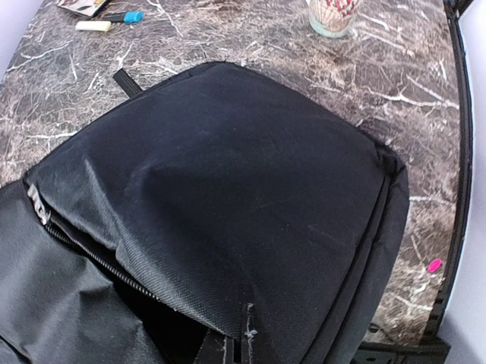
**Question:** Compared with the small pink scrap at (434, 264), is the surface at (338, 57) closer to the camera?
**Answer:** No.

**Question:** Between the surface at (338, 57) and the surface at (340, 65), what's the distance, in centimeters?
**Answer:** The distance from the surface at (338, 57) to the surface at (340, 65) is 1.7 centimeters.

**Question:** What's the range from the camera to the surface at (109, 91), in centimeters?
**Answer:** The surface at (109, 91) has a depth from the camera of 42.2 centimeters.

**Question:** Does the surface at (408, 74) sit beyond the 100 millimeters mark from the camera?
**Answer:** Yes.

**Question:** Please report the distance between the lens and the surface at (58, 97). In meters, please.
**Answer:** Relative to the camera, the surface at (58, 97) sits at a depth of 0.444 meters.

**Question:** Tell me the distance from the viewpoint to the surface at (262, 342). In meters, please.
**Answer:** In camera coordinates, the surface at (262, 342) has a depth of 0.066 meters.

